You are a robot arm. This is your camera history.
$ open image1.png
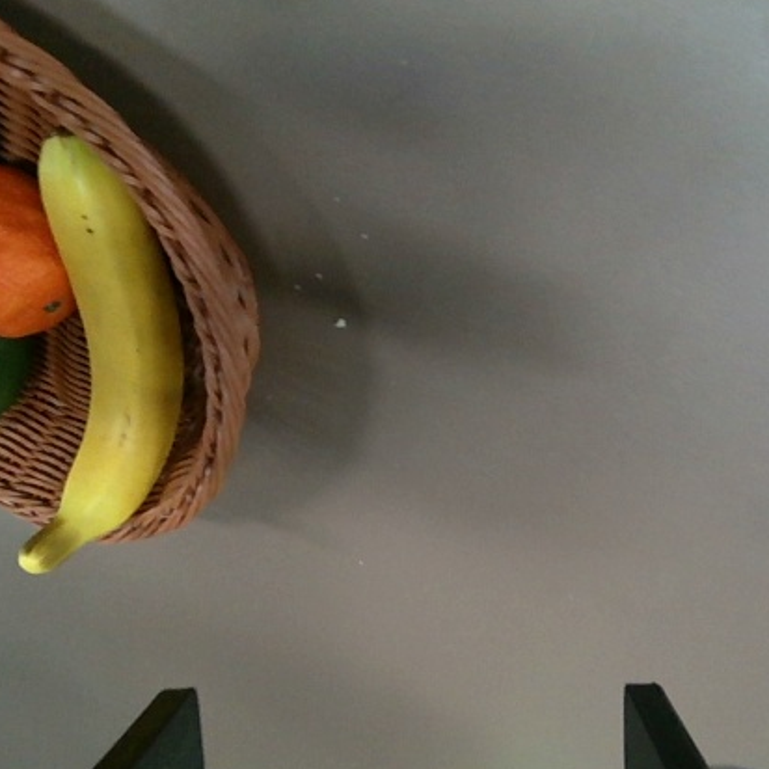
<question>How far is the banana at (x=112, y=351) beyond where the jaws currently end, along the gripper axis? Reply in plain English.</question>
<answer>The forward distance from the fingertips along the approach axis to the banana at (x=112, y=351) is 18.1 centimeters.</answer>
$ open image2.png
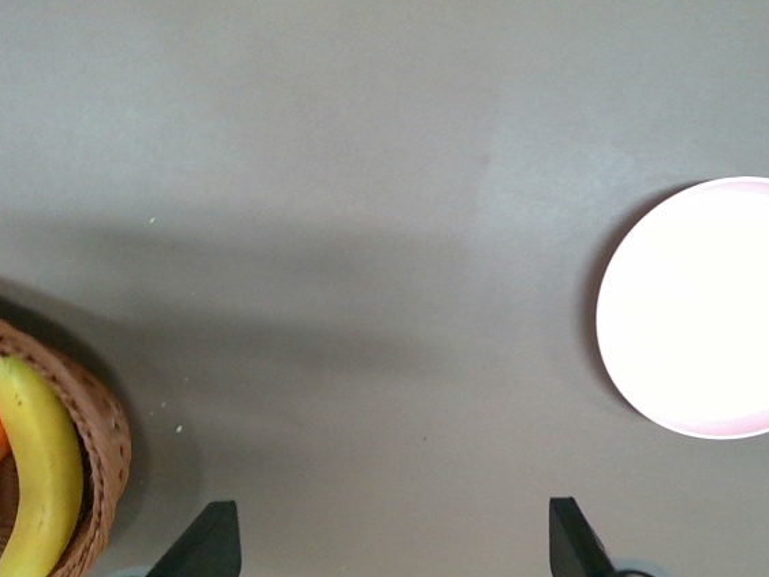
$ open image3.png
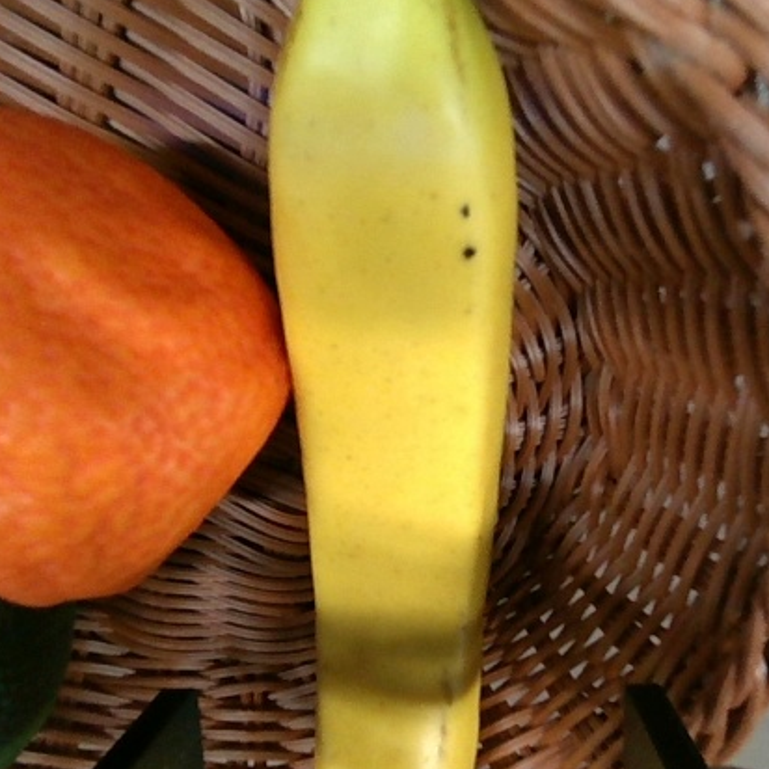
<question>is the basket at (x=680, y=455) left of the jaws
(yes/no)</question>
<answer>no</answer>
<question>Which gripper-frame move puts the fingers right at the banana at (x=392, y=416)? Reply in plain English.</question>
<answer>Getting the fingertips onto the banana at (x=392, y=416) requires moving 0.0 centimeters left, 6.8 centimeters up and 4.2 centimeters back.</answer>
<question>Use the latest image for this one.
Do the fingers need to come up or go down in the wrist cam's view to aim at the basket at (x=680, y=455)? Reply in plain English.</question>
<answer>In the camera picture, the jaws need to travel toward the basket at (x=680, y=455) by going up.</answer>
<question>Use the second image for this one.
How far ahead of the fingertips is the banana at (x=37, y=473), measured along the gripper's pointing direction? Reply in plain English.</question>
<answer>Along the tool axis, the banana at (x=37, y=473) sits beyond the tool tip by 24.3 centimeters.</answer>
